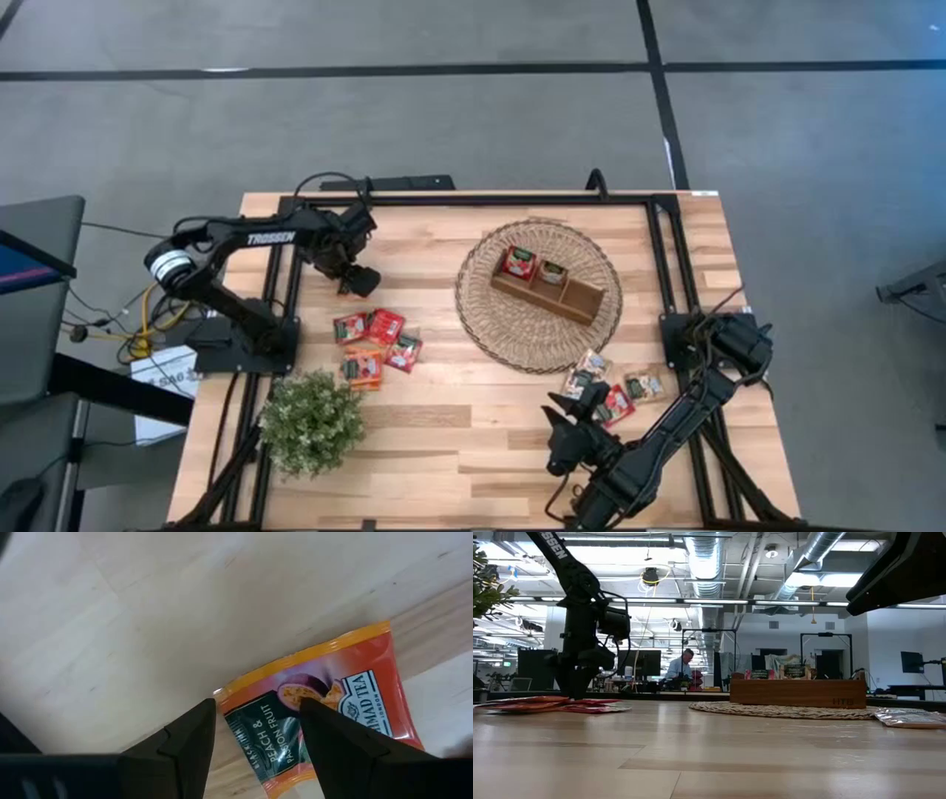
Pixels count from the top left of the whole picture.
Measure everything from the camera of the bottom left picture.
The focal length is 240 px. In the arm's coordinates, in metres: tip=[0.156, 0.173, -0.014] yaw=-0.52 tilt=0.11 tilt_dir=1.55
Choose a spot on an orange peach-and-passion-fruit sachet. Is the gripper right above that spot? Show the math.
Orange peach-and-passion-fruit sachet: pixel (354, 669)
Going straight down, the gripper lands at: (259, 709)
Gap right in the picture ≈ 0.038 m
Gap up in the picture ≈ 0.020 m
Picture right, in the arm's axes = (cos(yaw), sin(yaw)) = (cos(-0.52), sin(-0.52)) = (0.868, -0.497)
Picture up, in the arm's axes = (-sin(yaw), cos(yaw)) = (0.497, 0.868)
Move = gap right × picture right + gap up × picture up = 0.038 × (0.868, -0.497) + 0.020 × (0.497, 0.868) = (0.043, -0.002) m
New position = tip + move = (0.156, 0.173) + (0.043, -0.002) = (0.199, 0.171) m
Length of the move = √(0.043² + (-0.002)²) = 0.043 m
Lined up (within 0.02 m)? 0.043 ≥ 0.02, so no
